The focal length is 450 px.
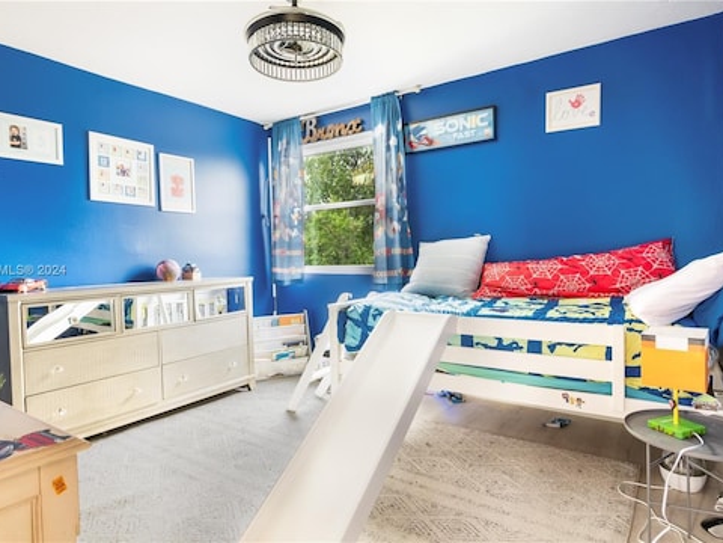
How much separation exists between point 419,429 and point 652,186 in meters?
2.03

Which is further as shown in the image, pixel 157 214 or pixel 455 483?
pixel 157 214

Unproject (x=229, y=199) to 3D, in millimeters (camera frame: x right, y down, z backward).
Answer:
(-1166, -633, -4004)

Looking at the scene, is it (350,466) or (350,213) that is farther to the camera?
(350,213)

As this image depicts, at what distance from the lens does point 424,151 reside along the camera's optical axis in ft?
11.7

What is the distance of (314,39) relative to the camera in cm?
188

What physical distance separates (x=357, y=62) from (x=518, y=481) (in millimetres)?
2602

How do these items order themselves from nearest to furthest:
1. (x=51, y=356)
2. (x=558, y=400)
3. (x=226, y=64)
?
(x=558, y=400) → (x=51, y=356) → (x=226, y=64)

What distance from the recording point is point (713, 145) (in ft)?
8.58

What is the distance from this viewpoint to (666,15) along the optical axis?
256 cm

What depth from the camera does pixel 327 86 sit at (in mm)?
3397

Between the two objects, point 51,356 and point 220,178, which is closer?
point 51,356

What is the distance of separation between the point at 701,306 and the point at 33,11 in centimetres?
339

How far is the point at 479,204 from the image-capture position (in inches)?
132

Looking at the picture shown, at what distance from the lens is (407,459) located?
225cm

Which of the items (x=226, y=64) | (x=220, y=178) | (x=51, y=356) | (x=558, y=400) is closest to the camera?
(x=558, y=400)

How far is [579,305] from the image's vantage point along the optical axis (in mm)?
2436

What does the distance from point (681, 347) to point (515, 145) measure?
6.77 ft

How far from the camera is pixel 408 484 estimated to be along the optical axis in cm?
201

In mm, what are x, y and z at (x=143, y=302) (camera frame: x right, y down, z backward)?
(-1370, 194, -2841)

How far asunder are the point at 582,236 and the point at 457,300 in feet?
3.23

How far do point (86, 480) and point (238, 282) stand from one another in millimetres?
1641

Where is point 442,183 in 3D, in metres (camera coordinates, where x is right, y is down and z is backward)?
(0.62, -0.68, -3.50)
